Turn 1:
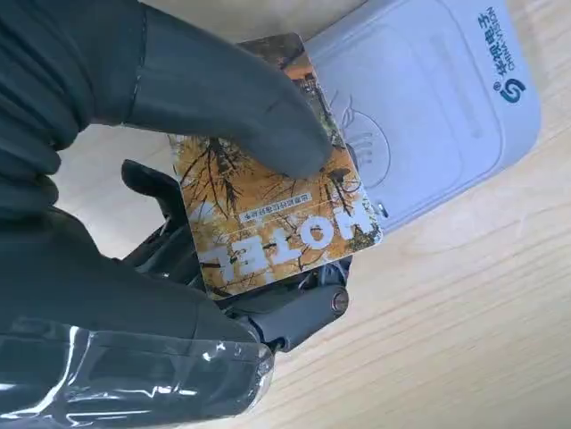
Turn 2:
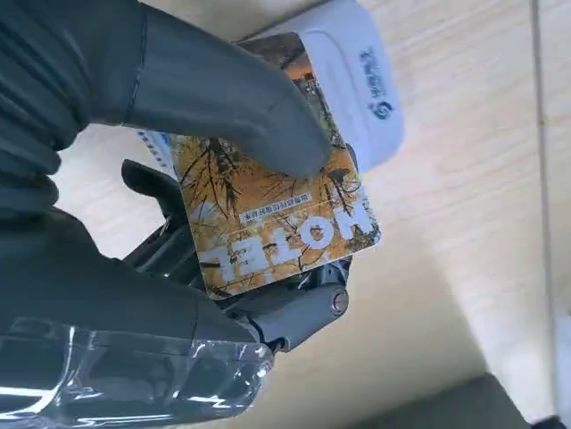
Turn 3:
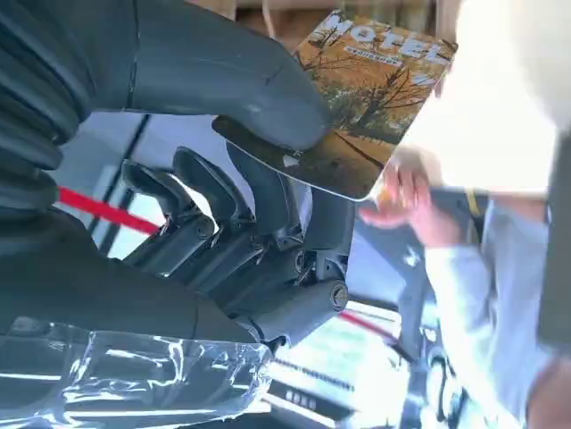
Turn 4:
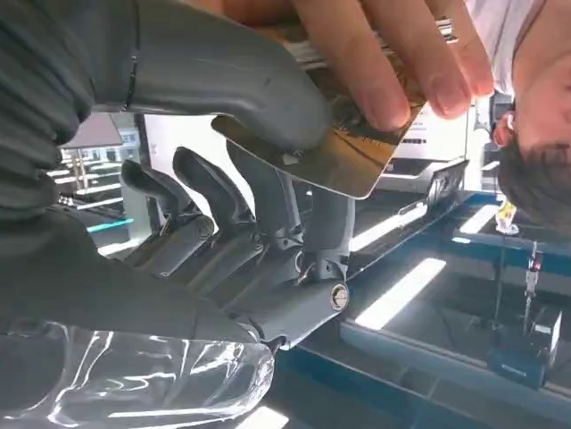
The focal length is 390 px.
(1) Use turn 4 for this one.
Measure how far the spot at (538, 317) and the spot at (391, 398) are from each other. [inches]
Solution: roughly 34.0 inches
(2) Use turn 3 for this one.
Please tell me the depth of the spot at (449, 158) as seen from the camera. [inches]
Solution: roughly 21.1 inches
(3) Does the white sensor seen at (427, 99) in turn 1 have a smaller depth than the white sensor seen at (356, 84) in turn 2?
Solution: yes
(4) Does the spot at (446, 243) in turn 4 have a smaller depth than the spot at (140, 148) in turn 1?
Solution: no
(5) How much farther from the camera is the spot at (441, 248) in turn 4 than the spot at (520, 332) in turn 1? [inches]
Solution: 133.4 inches
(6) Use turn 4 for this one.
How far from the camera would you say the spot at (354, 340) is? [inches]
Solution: roughly 103.6 inches
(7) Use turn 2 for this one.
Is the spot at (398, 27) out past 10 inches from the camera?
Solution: no
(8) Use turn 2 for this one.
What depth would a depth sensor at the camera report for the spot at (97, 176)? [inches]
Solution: roughly 8.6 inches
